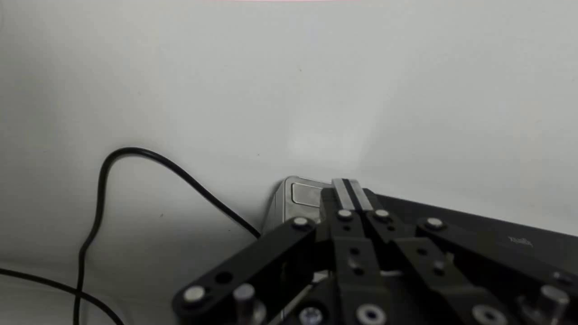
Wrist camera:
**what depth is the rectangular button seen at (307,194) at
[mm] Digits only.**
286

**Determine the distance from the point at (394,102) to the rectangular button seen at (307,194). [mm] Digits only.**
114

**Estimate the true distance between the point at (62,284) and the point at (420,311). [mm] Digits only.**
505

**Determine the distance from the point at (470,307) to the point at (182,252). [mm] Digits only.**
382

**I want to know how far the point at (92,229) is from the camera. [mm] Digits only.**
368

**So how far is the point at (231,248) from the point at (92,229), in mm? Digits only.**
166

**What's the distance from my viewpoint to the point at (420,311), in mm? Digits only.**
83

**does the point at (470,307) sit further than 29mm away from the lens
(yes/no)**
Yes

